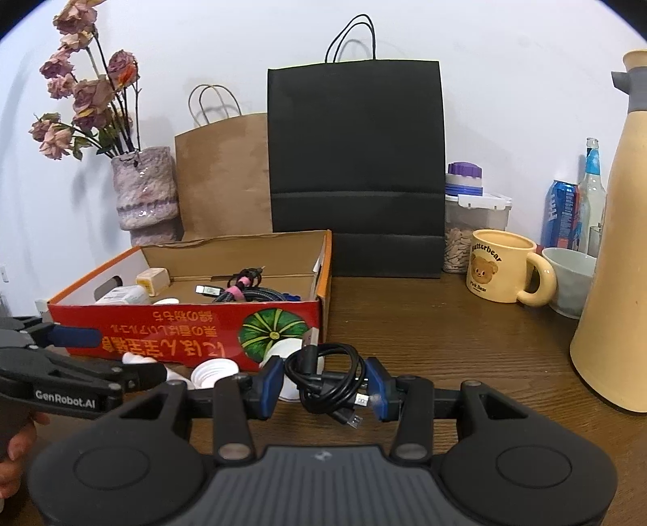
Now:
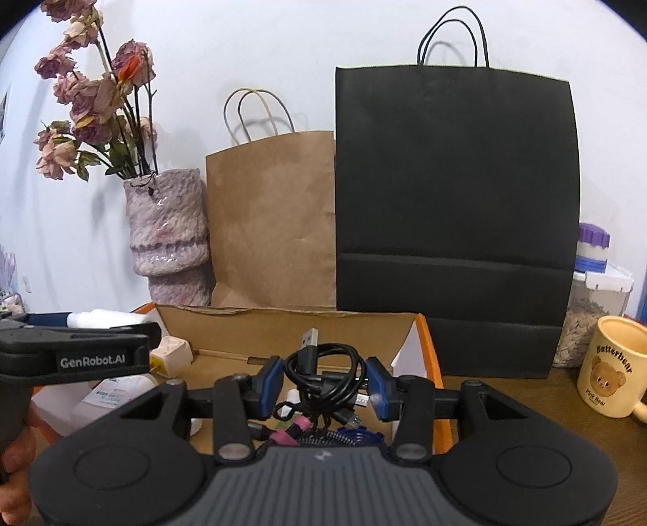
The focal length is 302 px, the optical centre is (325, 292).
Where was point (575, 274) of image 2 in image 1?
[447, 196]
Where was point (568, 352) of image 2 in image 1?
[458, 260]
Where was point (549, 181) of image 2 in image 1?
[418, 132]
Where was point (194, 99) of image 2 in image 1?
[164, 92]
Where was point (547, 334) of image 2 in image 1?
[433, 241]
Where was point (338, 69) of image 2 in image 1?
[269, 70]
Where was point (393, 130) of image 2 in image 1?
[306, 109]
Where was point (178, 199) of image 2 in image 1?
[156, 169]
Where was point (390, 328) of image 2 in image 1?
[309, 243]
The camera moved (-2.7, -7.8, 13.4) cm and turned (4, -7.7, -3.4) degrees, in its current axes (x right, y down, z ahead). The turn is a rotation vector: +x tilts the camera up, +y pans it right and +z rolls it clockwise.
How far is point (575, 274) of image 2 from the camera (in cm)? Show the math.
In image 1: (447, 196)
Lens distortion: too large to triangulate
Depth by eye ≈ 23.2 cm
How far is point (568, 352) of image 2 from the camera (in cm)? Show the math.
In image 1: (458, 260)
Lens distortion: too large to triangulate
Depth by eye ≈ 26.6 cm
